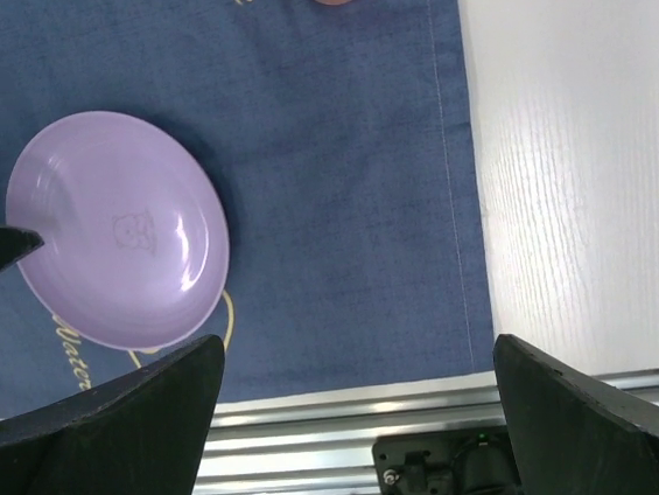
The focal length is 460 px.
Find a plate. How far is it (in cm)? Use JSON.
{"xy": [128, 267], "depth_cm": 40.3}
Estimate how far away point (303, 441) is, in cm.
43.5
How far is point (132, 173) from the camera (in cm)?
37.8
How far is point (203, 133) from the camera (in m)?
0.364
